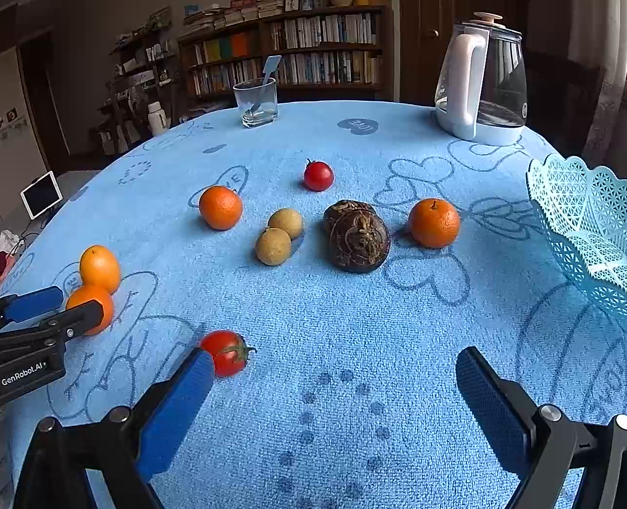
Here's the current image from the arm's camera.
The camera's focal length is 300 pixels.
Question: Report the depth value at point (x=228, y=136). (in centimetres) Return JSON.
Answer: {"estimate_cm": 43.9}

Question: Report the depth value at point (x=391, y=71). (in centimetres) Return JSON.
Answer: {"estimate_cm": 158.3}

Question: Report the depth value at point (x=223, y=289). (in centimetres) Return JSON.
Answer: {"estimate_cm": 20.5}

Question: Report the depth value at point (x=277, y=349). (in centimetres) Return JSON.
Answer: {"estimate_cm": 16.6}

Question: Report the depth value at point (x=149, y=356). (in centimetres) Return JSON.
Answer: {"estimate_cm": 16.3}

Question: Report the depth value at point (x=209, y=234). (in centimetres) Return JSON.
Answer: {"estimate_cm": 25.5}

